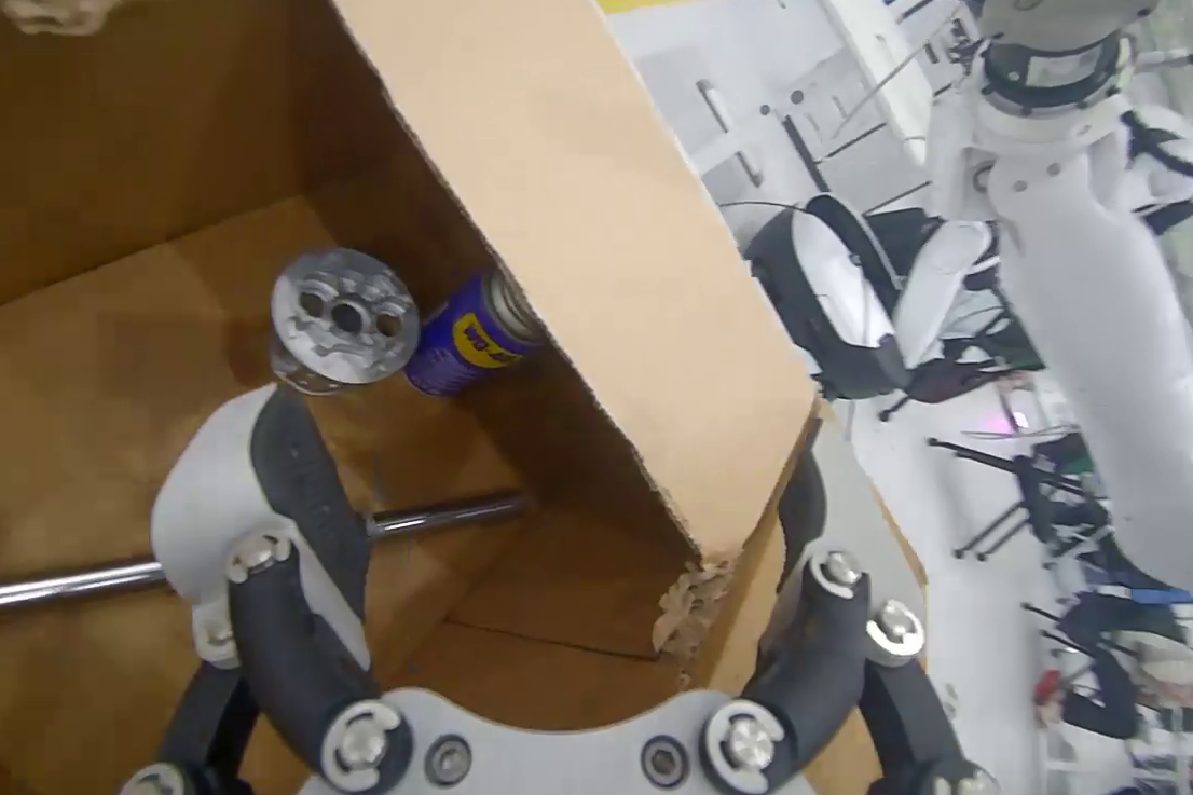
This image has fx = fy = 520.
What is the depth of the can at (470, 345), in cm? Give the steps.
Actual span ≈ 3.9 cm
Opposite edges: (442, 305), (491, 373)
Apparent span = √((491 − 442)² + (373 − 305)²) = 84 px
Distance from the camera = focal length × actual span / apparent span = 520 × 3.9 / 84 = 24.1 cm
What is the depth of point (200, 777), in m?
0.065
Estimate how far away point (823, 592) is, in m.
0.079
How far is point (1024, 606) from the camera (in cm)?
288.9
